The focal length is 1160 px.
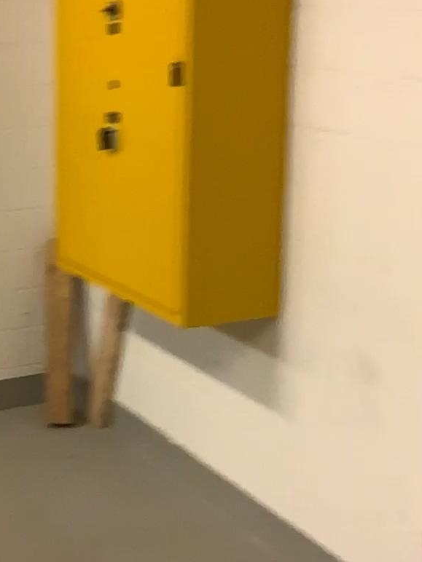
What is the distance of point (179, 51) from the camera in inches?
112

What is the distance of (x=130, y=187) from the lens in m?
3.17

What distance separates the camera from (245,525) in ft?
11.1

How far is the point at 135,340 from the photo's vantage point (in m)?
3.88

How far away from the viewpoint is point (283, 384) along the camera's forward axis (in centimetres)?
320

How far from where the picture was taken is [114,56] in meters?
3.16

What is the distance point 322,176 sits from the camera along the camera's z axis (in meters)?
2.95

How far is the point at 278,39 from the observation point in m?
2.95
